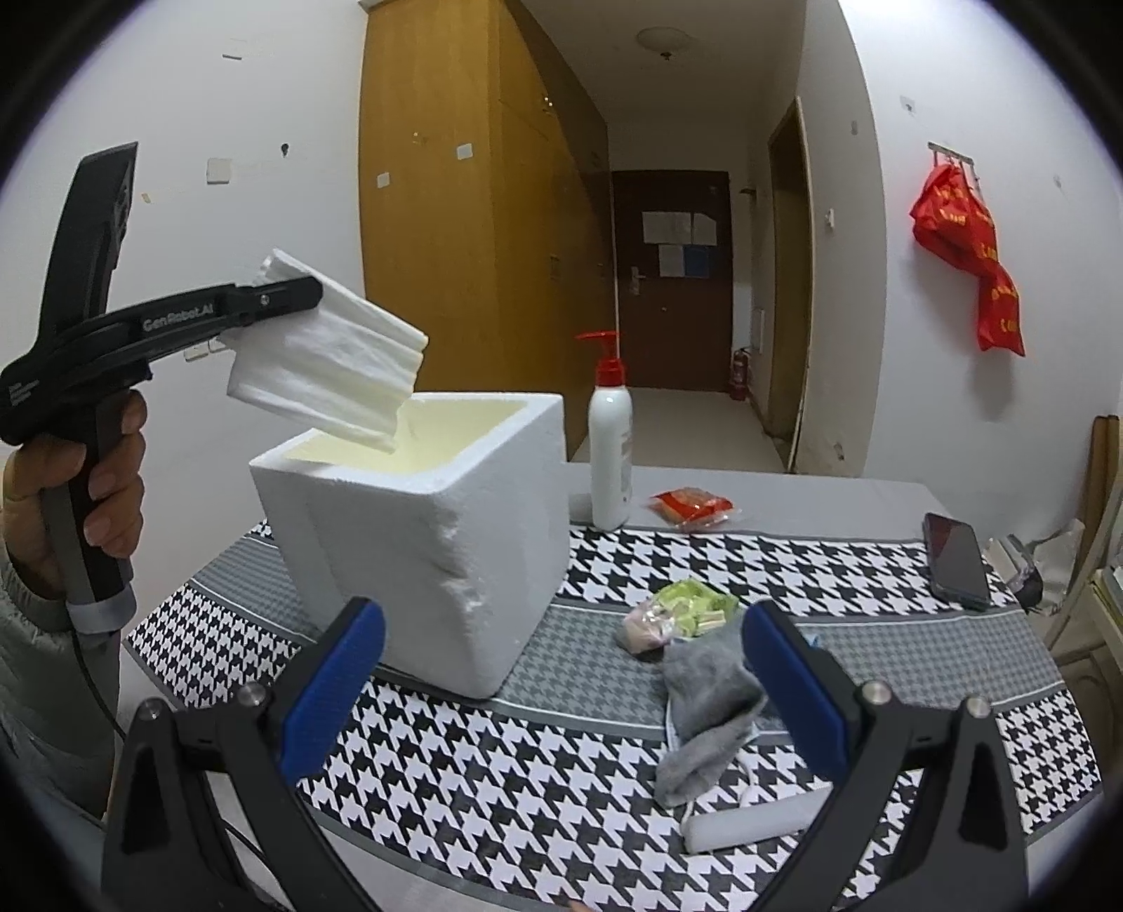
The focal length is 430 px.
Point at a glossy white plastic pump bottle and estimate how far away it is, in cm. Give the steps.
Pixel: (609, 449)
Edge pixels: (588, 432), (632, 429)
Apparent size = √((632 - 588)² + (432 - 429)²) = 44 px
Physical size ≈ 4.3 cm
Distance from the camera = focal length · physical size / apparent size = 430 · 4.3 / 44 = 42.0 cm
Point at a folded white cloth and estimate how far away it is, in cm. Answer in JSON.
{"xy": [330, 365], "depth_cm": 21.1}
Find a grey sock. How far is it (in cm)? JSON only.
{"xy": [709, 702], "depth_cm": 19.8}
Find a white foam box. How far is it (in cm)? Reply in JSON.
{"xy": [429, 555], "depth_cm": 20.9}
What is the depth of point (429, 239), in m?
1.34
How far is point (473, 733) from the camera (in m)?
0.24
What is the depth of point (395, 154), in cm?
120.8
